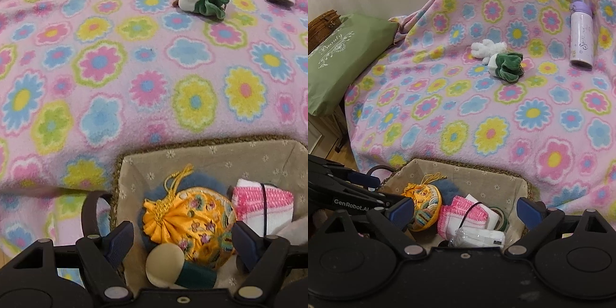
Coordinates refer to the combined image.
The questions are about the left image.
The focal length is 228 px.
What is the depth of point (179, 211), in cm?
19.9
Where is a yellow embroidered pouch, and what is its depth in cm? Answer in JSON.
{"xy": [195, 218], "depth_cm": 19.2}
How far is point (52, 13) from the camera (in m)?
0.267
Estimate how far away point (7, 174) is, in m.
0.193
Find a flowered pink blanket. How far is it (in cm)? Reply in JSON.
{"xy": [152, 80], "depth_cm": 23.0}
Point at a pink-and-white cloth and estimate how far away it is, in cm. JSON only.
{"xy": [261, 201], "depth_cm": 23.1}
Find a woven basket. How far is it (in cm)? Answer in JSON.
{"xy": [243, 144], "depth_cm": 24.9}
